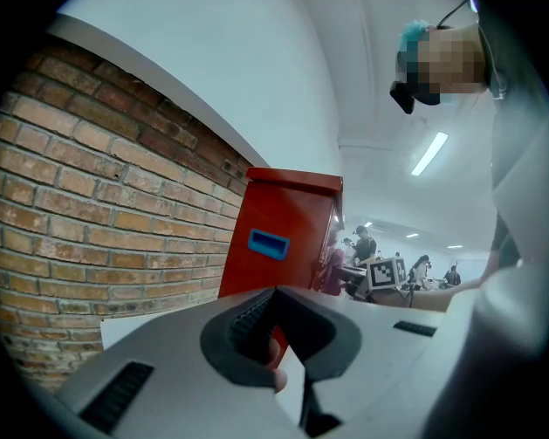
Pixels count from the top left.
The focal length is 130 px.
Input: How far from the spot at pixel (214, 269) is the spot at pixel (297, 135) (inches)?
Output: 32.5 in
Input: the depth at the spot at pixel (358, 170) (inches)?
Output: 101.8 in
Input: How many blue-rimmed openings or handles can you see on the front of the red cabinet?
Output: There is one on the front of the red cabinet.
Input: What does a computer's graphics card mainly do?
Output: It processes and renders the images that are shown on the screen.
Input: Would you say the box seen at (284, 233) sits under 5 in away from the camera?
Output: no
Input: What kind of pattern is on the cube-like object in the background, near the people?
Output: Black and white square markers
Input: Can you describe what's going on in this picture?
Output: A wide-angle view from a gripper shows a reddish cabinet-like object standing near a brick wall in a bright room with a white ceiling. Someone with a blurred-out face is close by at the upper right, appearing sideways. Further back, several people are gathered around equipment.
